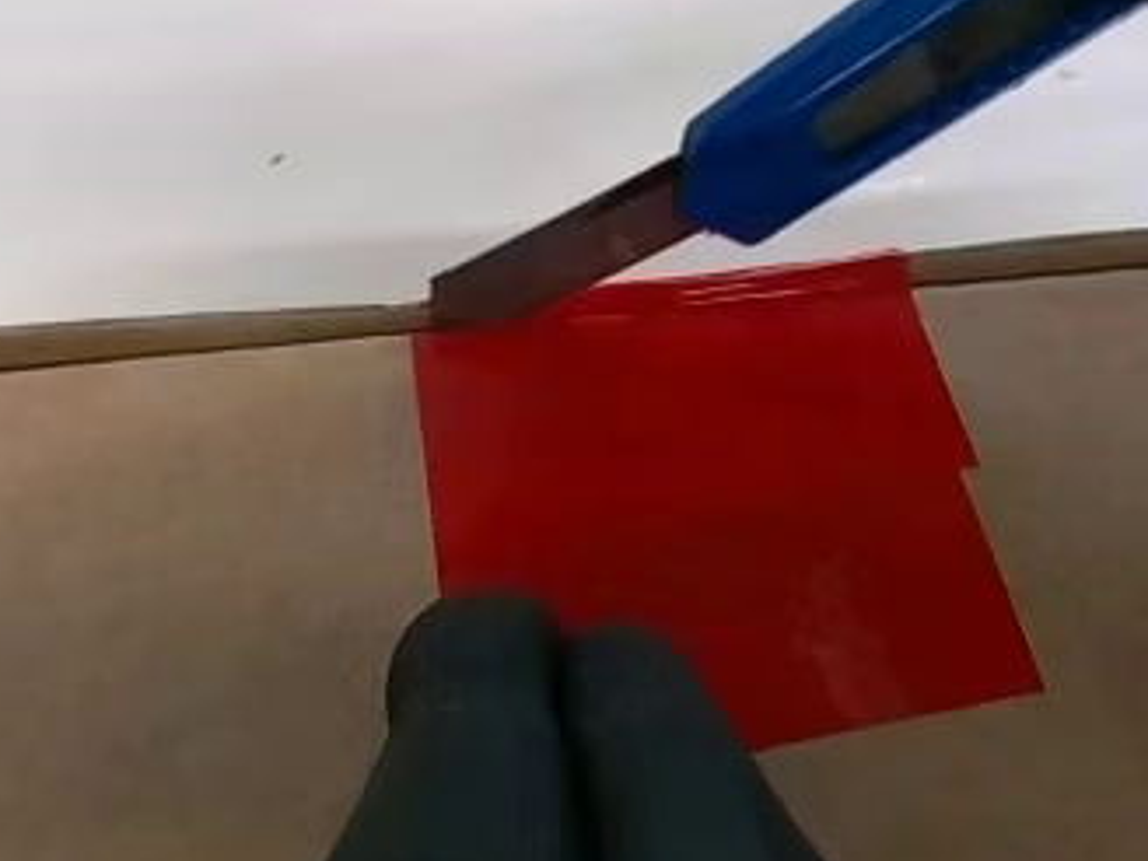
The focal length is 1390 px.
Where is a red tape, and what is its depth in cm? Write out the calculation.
Location: (715, 460)
Opposite edges: (440, 565), (975, 458)
Size in pixels = √((975 − 440)² + (565 − 458)²) = 546 px
Actual size ≈ 4.9 cm
Distance from the camera = focal length × actual size / size in pixels = 1390 × 4.9 / 546 = 12.5 cm
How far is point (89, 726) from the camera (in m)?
0.11
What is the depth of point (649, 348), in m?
0.13
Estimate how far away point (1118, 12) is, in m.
0.11
